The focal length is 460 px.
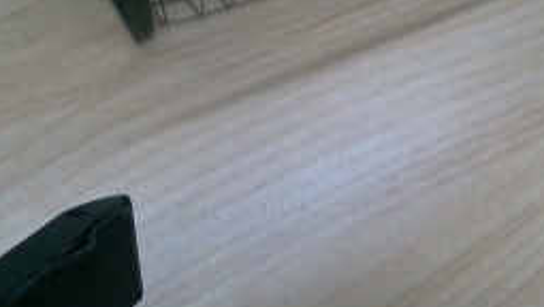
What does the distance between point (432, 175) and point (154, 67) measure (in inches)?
3.94

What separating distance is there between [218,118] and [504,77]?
0.11 m

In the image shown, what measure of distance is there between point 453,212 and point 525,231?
0.076ft

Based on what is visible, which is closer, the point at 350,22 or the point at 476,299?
the point at 476,299

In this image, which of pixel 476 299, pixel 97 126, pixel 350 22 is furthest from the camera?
pixel 350 22

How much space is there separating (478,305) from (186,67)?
0.12 m

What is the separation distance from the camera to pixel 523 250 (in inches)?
5.21

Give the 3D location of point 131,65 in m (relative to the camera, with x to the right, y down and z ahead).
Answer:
(-0.047, -0.030, 0.164)

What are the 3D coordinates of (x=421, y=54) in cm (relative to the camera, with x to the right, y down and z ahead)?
(5.6, -3.7, 17.3)

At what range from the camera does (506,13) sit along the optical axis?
187 millimetres

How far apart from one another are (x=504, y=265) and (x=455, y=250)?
15 millimetres

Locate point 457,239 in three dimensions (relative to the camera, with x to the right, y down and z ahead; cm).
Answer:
(5.6, 2.6, 13.4)

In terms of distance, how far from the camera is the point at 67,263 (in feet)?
0.22

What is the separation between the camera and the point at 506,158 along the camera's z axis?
0.15m

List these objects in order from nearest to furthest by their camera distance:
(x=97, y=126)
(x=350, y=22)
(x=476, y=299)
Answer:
(x=476, y=299), (x=97, y=126), (x=350, y=22)

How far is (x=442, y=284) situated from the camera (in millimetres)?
126

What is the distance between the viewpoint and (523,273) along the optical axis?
128mm

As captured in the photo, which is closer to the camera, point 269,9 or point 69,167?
point 69,167

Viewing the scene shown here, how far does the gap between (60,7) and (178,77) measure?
54mm

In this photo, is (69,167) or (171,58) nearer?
(69,167)

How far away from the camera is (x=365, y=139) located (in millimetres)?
152

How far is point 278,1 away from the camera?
0.18 m

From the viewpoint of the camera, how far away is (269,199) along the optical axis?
0.14m
